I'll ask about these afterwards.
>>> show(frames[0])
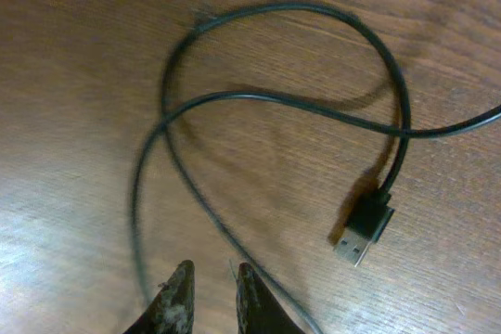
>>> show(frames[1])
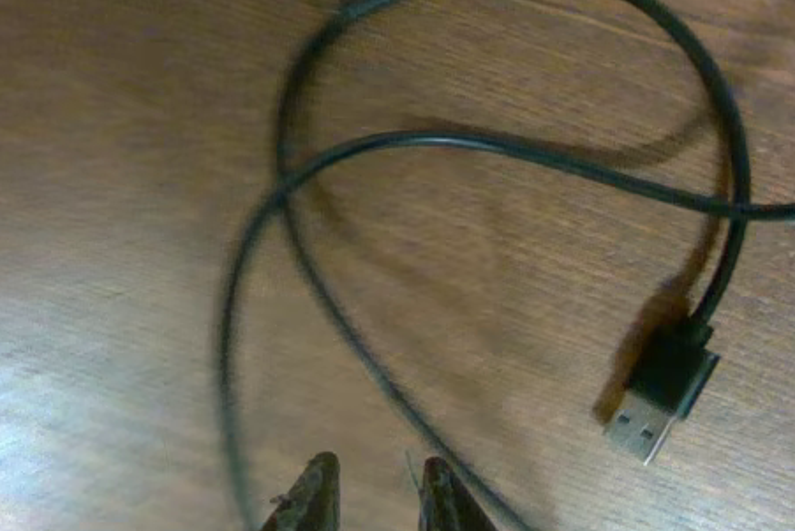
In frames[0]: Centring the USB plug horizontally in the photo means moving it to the left.
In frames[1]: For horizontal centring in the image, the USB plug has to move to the left.
